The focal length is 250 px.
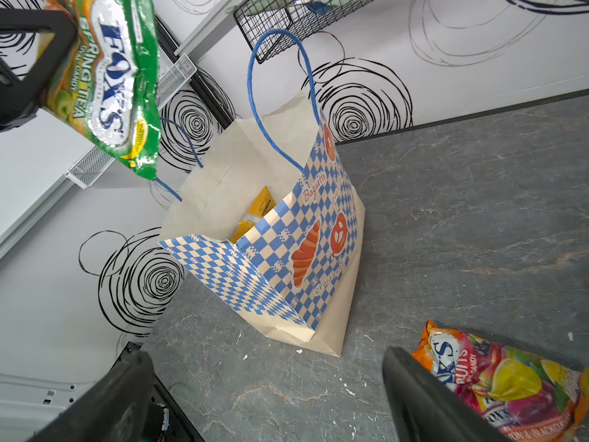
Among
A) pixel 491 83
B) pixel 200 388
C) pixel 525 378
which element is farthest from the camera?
pixel 491 83

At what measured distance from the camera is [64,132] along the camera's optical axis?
0.548 m

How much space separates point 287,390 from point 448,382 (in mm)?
224

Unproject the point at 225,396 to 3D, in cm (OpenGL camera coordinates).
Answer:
(-12.7, -29.6, -43.5)

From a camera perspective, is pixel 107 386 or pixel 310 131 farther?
pixel 310 131

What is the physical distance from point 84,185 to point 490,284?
78.6cm

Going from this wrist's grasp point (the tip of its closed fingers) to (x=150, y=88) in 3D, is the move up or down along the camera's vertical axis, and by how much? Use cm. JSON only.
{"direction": "up", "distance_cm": 14.0}

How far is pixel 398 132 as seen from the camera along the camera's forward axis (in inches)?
25.20

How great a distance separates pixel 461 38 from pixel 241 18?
40.7 centimetres

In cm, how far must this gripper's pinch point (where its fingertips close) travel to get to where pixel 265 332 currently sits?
37.9

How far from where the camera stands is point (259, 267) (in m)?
0.240

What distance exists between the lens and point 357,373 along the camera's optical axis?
36.1 cm

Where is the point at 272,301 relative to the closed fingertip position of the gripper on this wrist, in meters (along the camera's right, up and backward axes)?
(-0.018, -0.045, -0.217)

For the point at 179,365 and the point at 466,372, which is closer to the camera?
the point at 466,372

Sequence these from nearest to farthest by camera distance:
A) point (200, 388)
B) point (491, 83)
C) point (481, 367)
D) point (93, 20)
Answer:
point (93, 20) → point (481, 367) → point (200, 388) → point (491, 83)

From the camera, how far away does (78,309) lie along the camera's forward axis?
589mm

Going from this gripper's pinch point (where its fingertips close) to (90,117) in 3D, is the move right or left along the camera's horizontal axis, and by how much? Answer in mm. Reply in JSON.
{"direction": "left", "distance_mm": 149}

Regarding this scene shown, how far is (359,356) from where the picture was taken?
1.226ft

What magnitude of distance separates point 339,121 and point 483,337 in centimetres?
58.3

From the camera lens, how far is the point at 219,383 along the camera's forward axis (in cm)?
45.8

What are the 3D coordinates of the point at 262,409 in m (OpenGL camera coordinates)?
(-0.054, -0.282, -0.393)

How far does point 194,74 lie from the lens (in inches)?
30.80

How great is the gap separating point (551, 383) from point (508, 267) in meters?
0.143

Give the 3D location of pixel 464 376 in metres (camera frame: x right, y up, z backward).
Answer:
(0.174, -0.151, -0.278)

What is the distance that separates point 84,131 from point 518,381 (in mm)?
428

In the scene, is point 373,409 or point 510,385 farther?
point 373,409

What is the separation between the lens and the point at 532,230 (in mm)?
369
